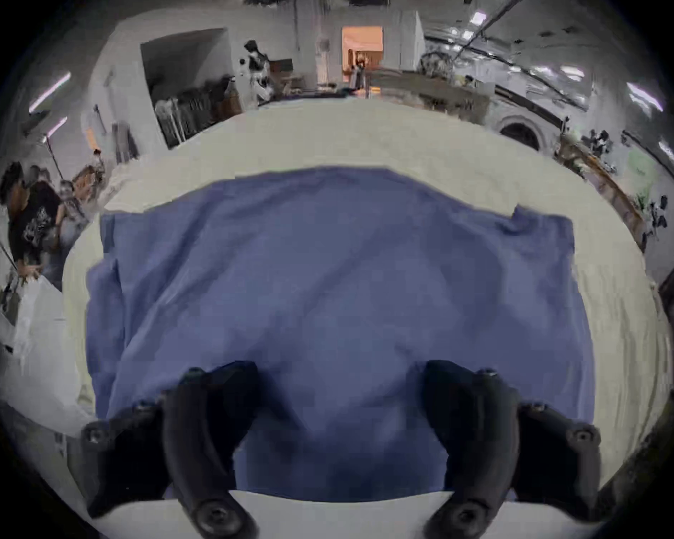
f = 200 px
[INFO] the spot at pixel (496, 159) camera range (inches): 10.6
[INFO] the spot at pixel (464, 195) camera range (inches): 6.9
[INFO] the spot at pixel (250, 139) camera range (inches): 11.1
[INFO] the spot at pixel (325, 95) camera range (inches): 23.6
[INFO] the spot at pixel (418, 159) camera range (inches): 8.7
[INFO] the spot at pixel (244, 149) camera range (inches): 9.9
